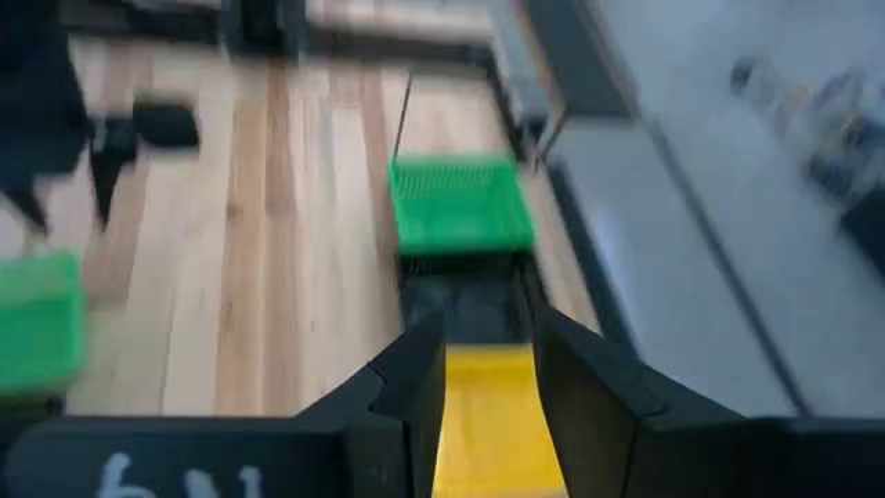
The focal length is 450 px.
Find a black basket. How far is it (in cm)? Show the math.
Pixel: (480, 289)
Opposite edges: (402, 302), (546, 297)
Size in pixels = sqrt((546 - 402)^2 + (302 - 297)^2) = 144 px
True size ≈ 16.6 cm
Depth = focal length * true size / size in pixels = 450 * 16.6 / 144 = 51.9 cm
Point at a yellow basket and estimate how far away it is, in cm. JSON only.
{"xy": [495, 461], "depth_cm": 41.3}
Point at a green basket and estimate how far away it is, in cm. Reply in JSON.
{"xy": [457, 194], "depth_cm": 55.2}
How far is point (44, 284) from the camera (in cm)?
41.8
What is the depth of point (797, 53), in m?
3.05
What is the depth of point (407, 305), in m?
0.50
